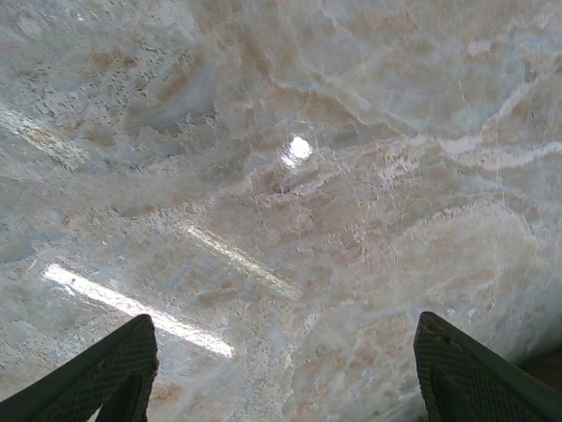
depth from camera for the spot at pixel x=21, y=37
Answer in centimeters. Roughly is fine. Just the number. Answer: 10
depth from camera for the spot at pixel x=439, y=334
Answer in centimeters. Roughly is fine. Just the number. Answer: 8
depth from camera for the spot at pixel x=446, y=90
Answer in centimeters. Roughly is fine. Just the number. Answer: 14
